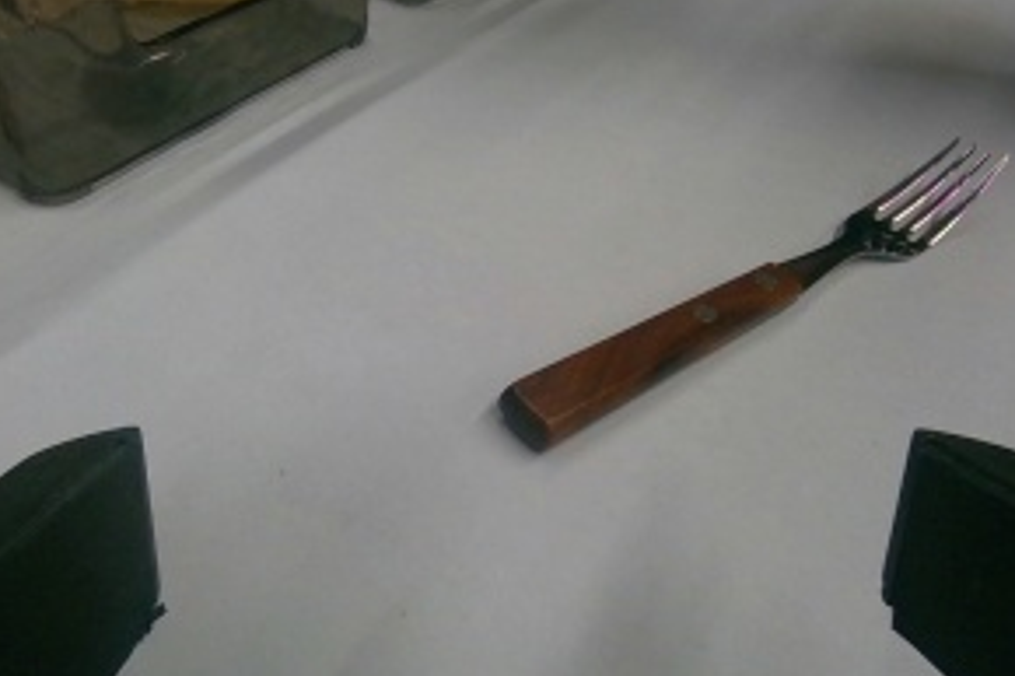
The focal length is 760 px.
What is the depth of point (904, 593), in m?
0.082
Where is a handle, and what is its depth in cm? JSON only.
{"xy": [558, 397], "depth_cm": 16.9}
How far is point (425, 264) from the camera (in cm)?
20.8
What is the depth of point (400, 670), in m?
0.134
